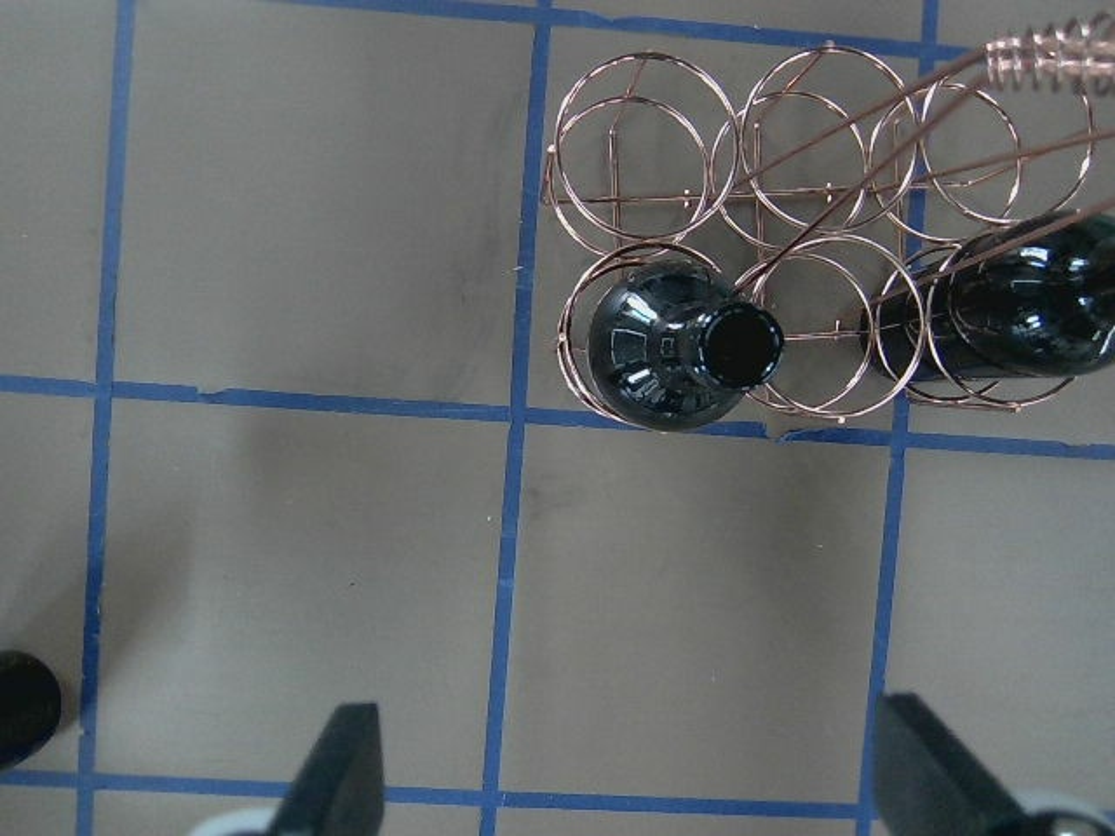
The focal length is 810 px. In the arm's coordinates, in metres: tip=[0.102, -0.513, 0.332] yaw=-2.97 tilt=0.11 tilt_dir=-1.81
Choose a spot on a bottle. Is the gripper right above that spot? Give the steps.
Bottle: pixel (664, 321)
Where the gripper would land: (559, 518)
Error right in the image ≈ 0.033 m
Error up in the image ≈ 0.096 m
Image right, in the arm's axes = (cos(yaw), sin(yaw)) = (cos(-2.97), sin(-2.97)) = (-0.985, -0.171)
Image up, in the arm's axes = (-sin(yaw), cos(yaw)) = (0.171, -0.985)
Move = error right × image right + error up × image up = 0.033 × (-0.985, -0.171) + 0.096 × (0.171, -0.985) = (-0.016, -0.100) m
Goal = tip + move = (0.102, -0.513) + (-0.016, -0.100) = (0.086, -0.613) m
Length of the move = √((-0.016)² + (-0.100)²) = 0.101 m
Lined up (within 0.02 m)? 0.101 ≥ 0.02, so no
